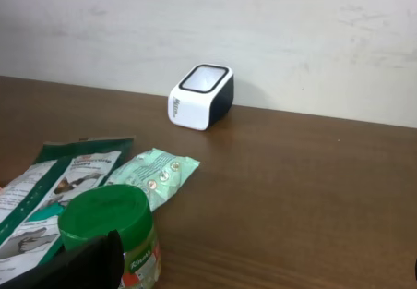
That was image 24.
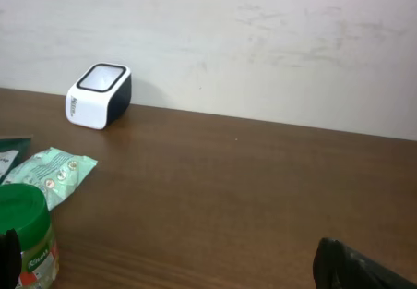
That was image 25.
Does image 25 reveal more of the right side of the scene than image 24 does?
yes
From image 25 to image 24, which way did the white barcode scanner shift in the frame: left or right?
right
